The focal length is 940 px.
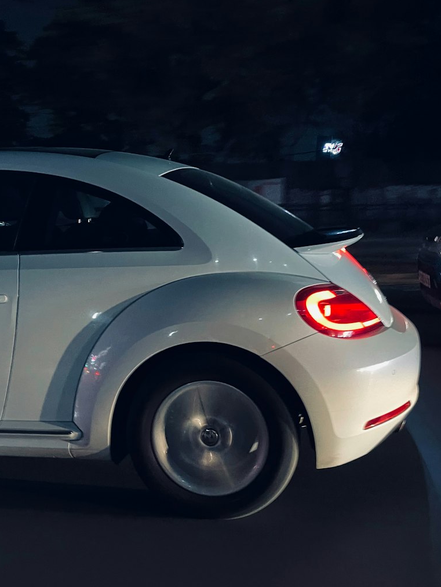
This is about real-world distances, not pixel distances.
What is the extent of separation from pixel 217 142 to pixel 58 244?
19.6 meters

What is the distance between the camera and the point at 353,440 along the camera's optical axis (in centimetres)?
398

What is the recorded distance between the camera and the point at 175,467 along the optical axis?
4.13 metres

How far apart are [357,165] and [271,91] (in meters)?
16.7

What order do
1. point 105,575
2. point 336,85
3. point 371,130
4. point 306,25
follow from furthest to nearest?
point 371,130 → point 336,85 → point 306,25 → point 105,575

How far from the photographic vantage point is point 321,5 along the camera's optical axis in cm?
1804

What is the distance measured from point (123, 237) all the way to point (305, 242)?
0.81 m

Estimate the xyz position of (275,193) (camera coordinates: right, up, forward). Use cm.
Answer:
(135, 247, 2317)

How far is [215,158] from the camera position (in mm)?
25467

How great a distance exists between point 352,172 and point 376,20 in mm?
13849

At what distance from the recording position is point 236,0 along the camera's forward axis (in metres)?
17.1

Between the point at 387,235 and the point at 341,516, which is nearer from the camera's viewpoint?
the point at 341,516

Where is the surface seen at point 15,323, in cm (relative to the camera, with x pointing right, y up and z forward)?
(-89, -13, 409)

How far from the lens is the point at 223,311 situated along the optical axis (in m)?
3.92

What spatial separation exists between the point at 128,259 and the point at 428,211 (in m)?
25.6

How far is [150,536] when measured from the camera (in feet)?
12.8

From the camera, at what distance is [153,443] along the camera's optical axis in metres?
4.08

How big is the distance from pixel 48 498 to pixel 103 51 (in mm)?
13731

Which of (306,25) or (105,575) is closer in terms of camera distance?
(105,575)

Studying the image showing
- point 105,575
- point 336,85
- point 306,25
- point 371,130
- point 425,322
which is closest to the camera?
point 105,575

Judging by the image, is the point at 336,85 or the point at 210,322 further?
the point at 336,85

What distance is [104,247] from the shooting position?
416cm

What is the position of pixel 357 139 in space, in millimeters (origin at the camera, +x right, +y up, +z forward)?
(6242, 6997, 42924)
